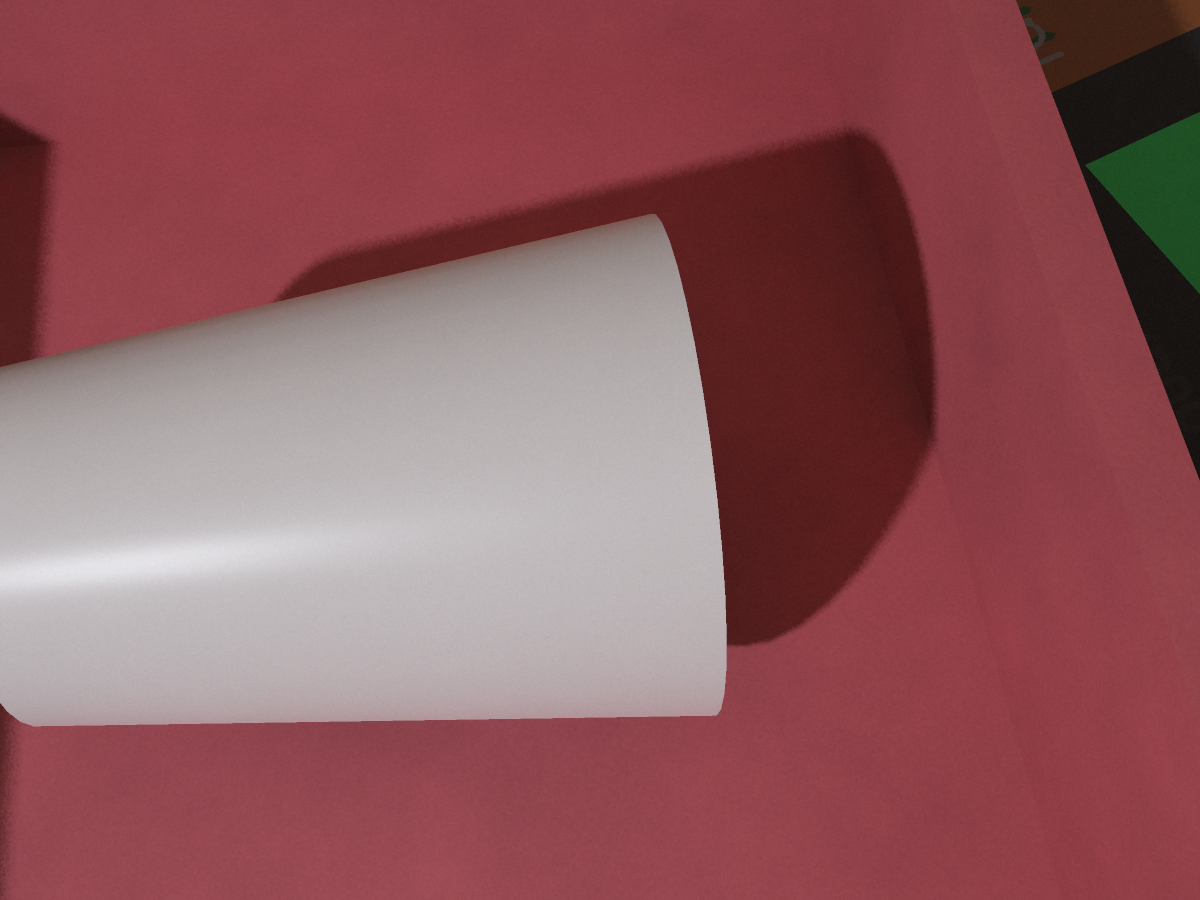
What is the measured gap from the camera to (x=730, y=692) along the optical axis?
25.3cm

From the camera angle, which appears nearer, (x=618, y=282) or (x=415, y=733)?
(x=618, y=282)

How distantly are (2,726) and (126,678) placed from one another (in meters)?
0.070

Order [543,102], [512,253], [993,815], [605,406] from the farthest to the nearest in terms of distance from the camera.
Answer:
[543,102] > [993,815] > [512,253] > [605,406]

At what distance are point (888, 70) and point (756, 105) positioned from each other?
0.049 metres

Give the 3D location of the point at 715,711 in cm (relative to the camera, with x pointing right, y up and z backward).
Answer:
(1.9, -4.2, -21.2)

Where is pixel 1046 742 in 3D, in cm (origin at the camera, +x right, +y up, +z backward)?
(7.9, -5.2, -23.4)

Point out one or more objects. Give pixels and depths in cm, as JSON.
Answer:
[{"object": "cup", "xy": [374, 504], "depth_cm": 18.8}]

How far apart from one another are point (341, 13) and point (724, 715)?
0.569 ft

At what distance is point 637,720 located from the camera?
0.251m

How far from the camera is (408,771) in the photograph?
0.246 m

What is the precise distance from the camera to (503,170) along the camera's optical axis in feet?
1.021

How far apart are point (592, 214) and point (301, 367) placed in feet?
0.410

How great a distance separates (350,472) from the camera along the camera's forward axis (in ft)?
0.617

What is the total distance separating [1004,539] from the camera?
0.794ft

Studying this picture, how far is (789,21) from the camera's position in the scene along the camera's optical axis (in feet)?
1.028

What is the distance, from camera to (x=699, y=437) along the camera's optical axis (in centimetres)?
18.5

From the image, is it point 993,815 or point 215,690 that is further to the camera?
point 993,815
